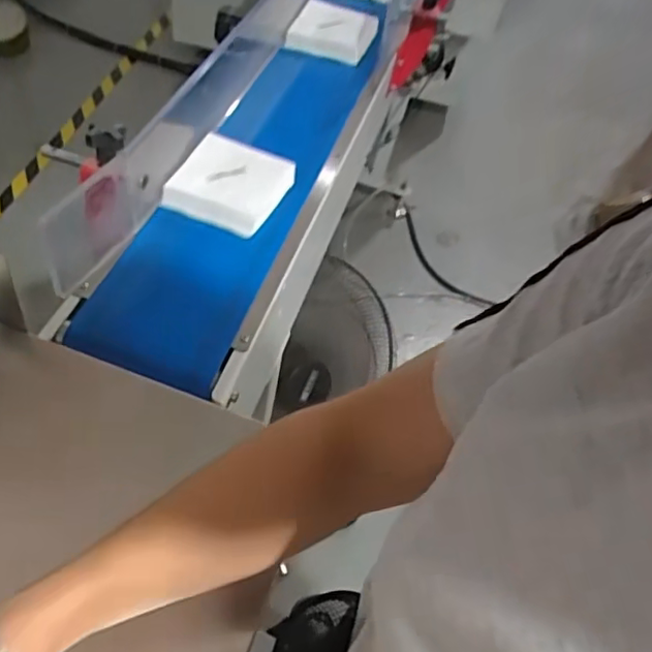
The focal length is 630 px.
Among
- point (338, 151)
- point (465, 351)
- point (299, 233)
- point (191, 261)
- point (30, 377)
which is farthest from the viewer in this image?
point (338, 151)

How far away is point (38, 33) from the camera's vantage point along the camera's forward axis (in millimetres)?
2469

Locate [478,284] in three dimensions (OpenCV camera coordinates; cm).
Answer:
(43.6, -11.6, 197.2)

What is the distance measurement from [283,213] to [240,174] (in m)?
0.068

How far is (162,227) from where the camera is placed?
70.2 cm

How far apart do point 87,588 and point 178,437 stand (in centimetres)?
24.5

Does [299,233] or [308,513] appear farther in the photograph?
[299,233]

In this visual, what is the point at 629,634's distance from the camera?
0.630ft

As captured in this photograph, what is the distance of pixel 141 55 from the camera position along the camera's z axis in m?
2.386

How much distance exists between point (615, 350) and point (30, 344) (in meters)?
0.488

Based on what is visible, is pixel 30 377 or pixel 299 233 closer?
pixel 30 377

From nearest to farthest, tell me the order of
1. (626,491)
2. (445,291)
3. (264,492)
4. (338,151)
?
1. (626,491)
2. (264,492)
3. (338,151)
4. (445,291)

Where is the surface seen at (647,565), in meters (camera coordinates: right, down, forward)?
(0.092, 0.071, 0.197)

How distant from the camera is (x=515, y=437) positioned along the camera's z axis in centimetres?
25.0

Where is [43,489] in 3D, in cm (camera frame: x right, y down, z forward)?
(-25.1, 14.5, 52.1)

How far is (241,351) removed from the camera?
605 millimetres

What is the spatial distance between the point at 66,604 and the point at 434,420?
0.740 feet

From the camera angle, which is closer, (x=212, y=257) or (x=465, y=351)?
(x=465, y=351)

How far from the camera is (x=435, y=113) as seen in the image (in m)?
2.395

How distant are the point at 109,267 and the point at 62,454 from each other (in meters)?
0.217

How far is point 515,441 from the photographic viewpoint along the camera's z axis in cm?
24.8

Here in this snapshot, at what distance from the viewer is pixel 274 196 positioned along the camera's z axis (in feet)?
2.468

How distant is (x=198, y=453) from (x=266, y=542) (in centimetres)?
21.0
